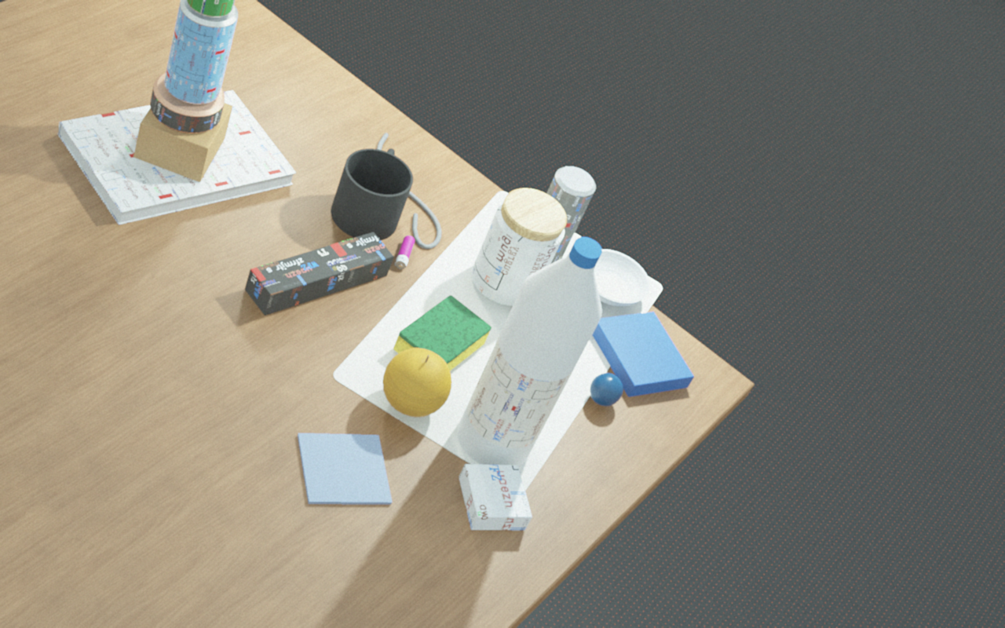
depth of the jar seen at x=518, y=243
Answer in m. Answer in a sentence.
=> The scene depth at the jar seen at x=518, y=243 is 1.81 m.
Under 0.9 m from the camera, the battery seen at x=404, y=252? Reply YES or NO.
=> NO
How far apart, point to point, are the box seen at x=318, y=273 and the jar seen at x=518, y=243? Answer in m. Answer in a sentence.
=> As the crow flies, the box seen at x=318, y=273 to the jar seen at x=518, y=243 is 0.24 m.
